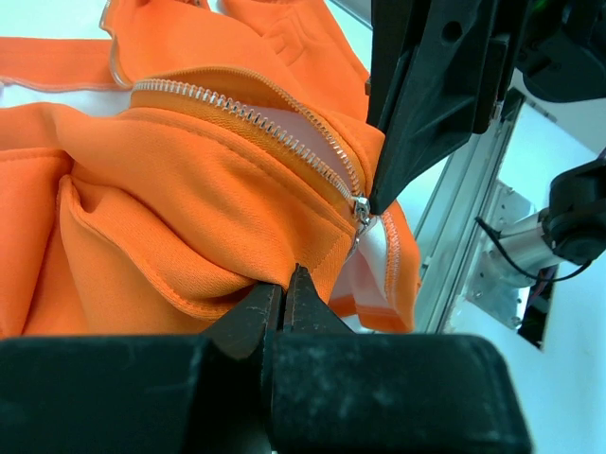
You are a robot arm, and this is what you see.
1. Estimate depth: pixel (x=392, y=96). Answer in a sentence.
Pixel (x=392, y=96) sits about 0.172m away.
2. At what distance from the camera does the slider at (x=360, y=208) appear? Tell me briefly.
About 0.165m from the camera.
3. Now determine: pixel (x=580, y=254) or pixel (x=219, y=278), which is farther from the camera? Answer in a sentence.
Pixel (x=580, y=254) lies farther out.
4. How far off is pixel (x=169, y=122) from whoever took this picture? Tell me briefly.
Maybe 0.139m.
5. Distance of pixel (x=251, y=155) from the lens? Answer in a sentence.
I'd estimate 0.136m.
